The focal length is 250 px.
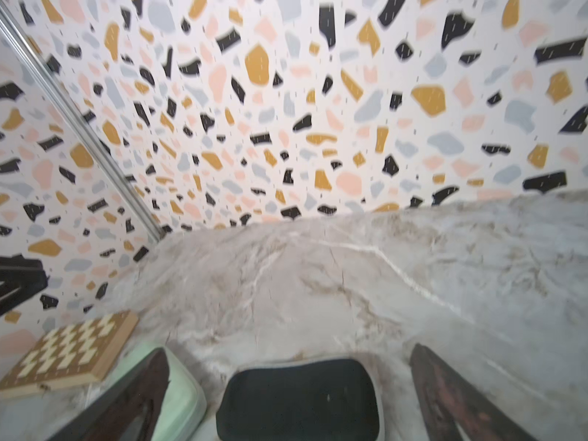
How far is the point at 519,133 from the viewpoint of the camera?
16.32 inches

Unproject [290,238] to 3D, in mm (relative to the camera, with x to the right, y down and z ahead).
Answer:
(-10, 38, 571)

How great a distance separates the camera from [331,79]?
45.7 cm

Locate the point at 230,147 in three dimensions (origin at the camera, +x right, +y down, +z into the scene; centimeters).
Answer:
(-15.8, -16.7, 60.7)

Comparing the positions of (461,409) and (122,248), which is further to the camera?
(122,248)

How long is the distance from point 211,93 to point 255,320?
453mm

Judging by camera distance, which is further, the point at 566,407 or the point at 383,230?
the point at 383,230

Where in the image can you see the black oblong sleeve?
(298, 397)

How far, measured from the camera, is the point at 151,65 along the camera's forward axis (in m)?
0.545

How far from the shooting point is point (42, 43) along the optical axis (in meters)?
0.597

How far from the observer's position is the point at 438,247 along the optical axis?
407mm

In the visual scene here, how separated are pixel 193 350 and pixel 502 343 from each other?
426 millimetres

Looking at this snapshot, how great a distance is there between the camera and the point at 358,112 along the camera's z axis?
0.474 meters

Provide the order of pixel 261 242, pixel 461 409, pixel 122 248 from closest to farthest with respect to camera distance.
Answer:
pixel 461 409 < pixel 261 242 < pixel 122 248

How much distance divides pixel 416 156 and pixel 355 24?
0.799 feet

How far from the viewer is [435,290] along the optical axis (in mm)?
351

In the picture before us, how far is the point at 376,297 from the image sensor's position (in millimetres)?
374

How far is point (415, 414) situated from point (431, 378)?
0.230 m
